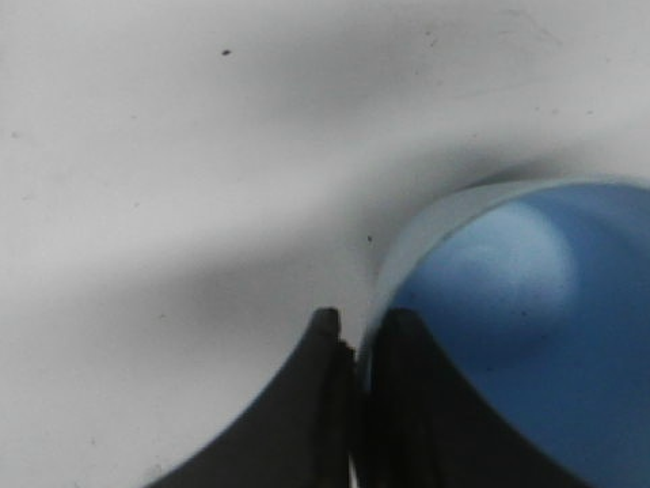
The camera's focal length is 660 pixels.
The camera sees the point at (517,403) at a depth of 17.6 cm.
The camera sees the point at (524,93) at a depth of 17.3 cm.
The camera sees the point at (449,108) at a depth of 17.5 cm.
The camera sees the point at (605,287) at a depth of 16.9 cm.
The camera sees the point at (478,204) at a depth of 16.9 cm.
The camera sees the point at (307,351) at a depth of 10.6 cm.
